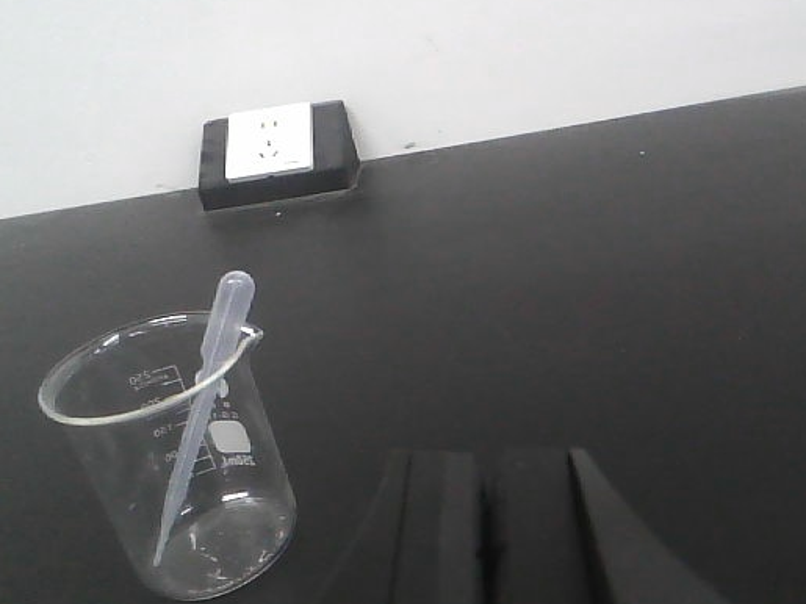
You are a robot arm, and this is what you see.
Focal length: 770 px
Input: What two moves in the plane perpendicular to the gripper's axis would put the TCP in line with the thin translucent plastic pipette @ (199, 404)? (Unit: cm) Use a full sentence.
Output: The gripper should go 10.4 cm to the left and 6.6 cm down.
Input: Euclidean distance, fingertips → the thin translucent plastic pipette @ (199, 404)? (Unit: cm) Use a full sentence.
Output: The Euclidean distance from the gripper fingertips to the thin translucent plastic pipette @ (199, 404) is 19.5 cm.
